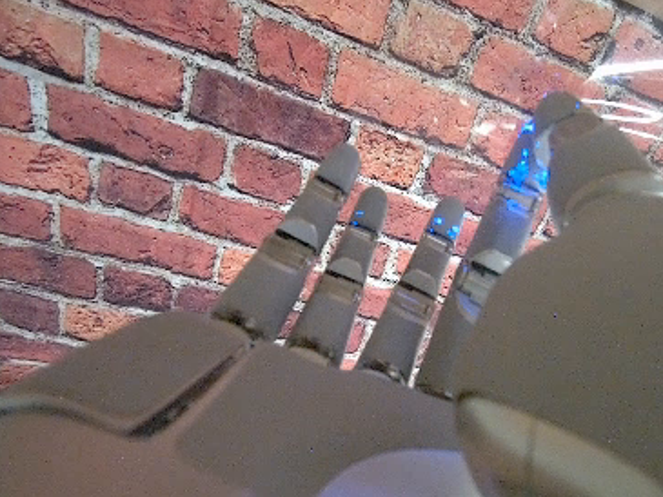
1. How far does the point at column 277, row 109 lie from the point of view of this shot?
Roughly 509 mm.
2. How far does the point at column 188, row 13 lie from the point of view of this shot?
Roughly 481 mm.
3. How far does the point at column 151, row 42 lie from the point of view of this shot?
Roughly 496 mm.
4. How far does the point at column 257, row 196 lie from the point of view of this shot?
Roughly 557 mm.
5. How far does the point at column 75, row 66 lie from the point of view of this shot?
Roughly 510 mm.
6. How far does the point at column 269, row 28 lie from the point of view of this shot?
Roughly 476 mm.
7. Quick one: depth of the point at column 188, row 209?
Roughly 570 mm.
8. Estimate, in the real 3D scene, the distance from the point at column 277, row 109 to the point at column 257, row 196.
Roughly 107 mm.
